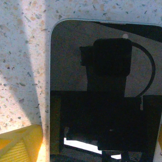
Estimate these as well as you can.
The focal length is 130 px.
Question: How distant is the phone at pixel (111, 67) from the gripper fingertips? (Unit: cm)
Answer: Estimated at 4.5 cm.

